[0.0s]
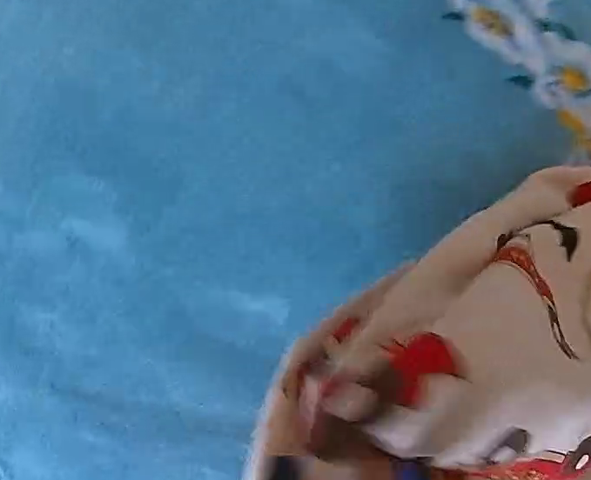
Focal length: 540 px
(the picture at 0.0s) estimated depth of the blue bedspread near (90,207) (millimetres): 225
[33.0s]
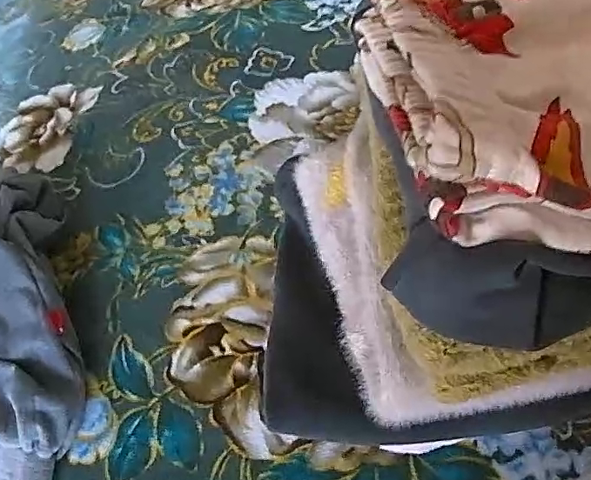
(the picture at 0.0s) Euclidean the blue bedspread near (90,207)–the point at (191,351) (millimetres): 78
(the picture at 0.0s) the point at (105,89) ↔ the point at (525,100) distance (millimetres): 229
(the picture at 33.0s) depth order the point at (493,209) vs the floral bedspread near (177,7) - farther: floral bedspread near (177,7)
